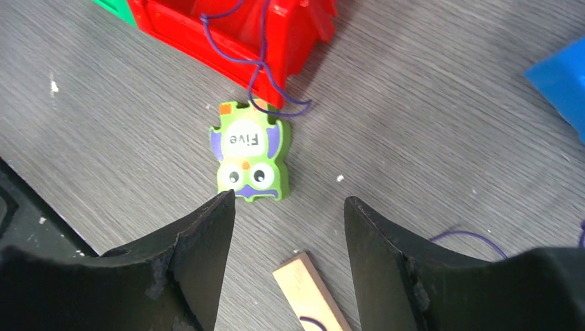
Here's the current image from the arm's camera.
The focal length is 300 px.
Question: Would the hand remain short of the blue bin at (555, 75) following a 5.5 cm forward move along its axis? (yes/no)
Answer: no

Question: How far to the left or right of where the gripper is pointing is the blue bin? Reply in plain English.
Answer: Roughly 11.7 cm to the right.

